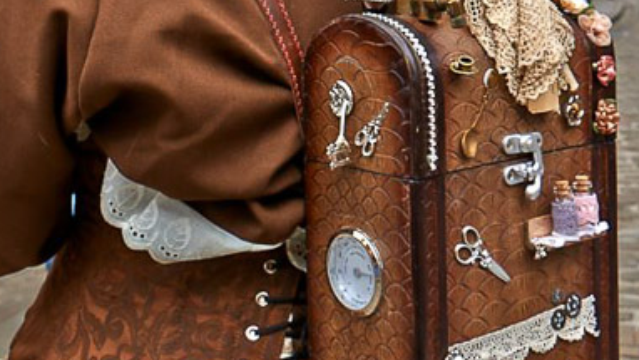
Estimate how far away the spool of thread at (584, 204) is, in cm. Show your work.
Opposite edges: (579, 175), (591, 228)
Physical span ≈ 6.2 cm
Span in the image = √((591 - 579)² + (228 - 175)²) = 54 px
Focal length ≈ 1030 px
Distance from the camera = focal length · physical span / span in the image = 1030 · 6.2 / 54 = 118.3 cm
